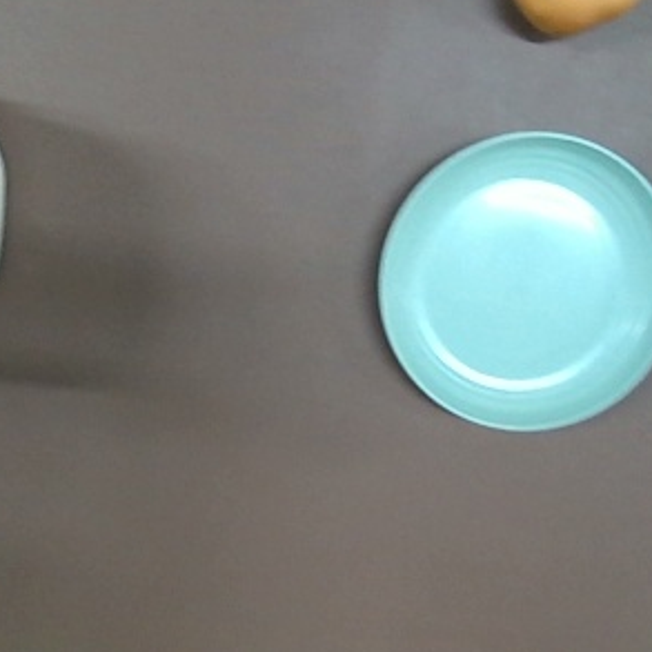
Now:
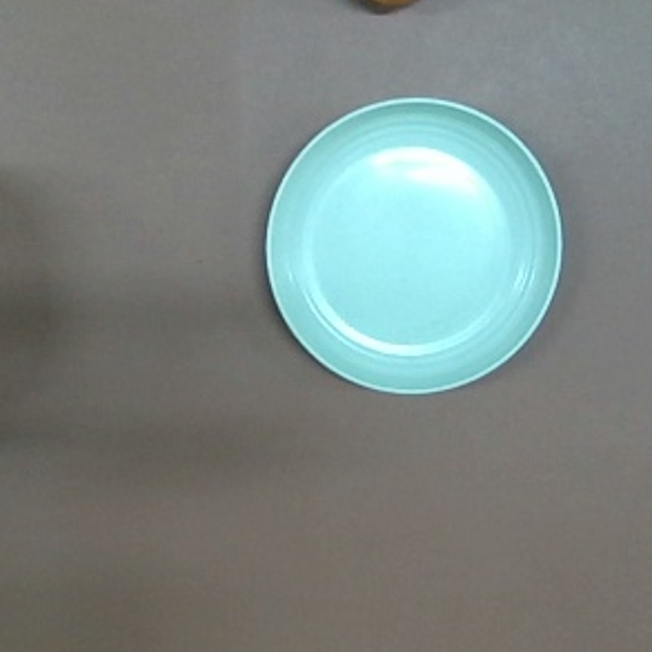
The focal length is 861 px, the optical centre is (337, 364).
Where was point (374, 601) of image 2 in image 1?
[419, 629]
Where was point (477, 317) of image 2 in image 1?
[576, 361]
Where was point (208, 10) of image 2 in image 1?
[359, 7]
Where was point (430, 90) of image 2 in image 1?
[570, 126]
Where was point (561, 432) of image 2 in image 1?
[636, 487]
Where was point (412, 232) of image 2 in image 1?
[527, 267]
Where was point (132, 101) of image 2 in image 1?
[264, 88]
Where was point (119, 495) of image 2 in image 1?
[178, 487]
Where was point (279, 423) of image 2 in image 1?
[356, 438]
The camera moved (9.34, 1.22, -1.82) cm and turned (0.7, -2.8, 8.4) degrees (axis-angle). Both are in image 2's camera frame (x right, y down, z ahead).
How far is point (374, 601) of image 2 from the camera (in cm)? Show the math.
In image 1: (419, 629)
Lens distortion: small
Corrected for the turn = (419, 629) rotated by (-0.7, 2.8, -8.4) degrees = (501, 624)
Parallax in x = 501 - 374 = 127 px
Pixels from centre = 501 - 337 = 164 px
Depth = (focal length * move right - pixels from centre * move ahead) / parallax = (861 * 9.34 - 164 * (-1.82)) / 127 = (8041.74 - (-298.48)) / 127 = 8340.22 / 127 = 65.7 cm
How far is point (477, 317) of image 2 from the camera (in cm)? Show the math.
In image 1: (576, 361)
Lens distortion: small
Corrected for the turn = (576, 361) rotated by (-0.7, 2.8, -8.4) degrees = (619, 333)
Parallax in x = 619 - 477 = 142 px
Pixels from centre = 619 - 337 = 282 px
Depth = (focal length * move right - pixels from centre * move ahead) / parallax = (861 * 9.34 - 282 * (-1.82)) / 142 = (8041.74 - (-513.24)) / 142 = 8554.98 / 142 = 60.2 cm
